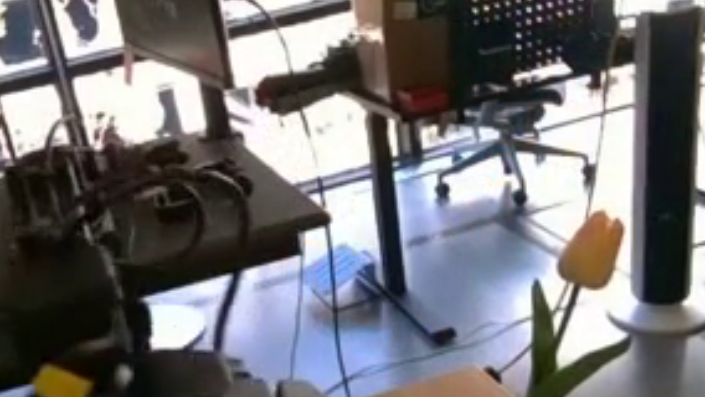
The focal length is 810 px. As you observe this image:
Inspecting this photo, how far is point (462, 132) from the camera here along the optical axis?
4.061m

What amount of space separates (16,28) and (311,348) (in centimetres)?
181.6

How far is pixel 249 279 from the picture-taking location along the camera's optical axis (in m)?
3.258

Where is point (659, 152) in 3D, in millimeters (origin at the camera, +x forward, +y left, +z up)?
(2476, -848, 120)

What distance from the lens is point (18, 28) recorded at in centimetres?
320.9

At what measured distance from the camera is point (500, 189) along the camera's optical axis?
3805 mm

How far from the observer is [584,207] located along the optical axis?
137.35 inches

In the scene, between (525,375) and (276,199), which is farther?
(525,375)

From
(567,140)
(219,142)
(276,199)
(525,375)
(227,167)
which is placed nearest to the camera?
(276,199)

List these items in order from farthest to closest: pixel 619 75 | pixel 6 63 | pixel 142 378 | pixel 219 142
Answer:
pixel 6 63, pixel 619 75, pixel 219 142, pixel 142 378

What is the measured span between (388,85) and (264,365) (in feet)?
3.199

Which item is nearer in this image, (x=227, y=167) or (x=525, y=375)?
(x=227, y=167)

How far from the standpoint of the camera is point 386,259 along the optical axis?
2.985m

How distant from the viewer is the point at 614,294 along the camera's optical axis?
277.0 cm

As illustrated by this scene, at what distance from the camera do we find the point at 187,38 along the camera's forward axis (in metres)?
1.097

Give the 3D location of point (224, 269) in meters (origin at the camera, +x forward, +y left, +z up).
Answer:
(1.048, 0.170, -0.094)

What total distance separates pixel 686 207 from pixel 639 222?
130mm

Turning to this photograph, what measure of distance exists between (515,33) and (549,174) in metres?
1.562

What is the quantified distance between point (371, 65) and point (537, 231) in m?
1.214

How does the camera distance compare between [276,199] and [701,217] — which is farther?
[701,217]

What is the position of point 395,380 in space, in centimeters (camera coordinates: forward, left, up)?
(246.2, -12.5, -55.7)

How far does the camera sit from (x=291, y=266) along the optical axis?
10.951 ft

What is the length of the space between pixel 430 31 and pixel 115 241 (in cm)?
150.1
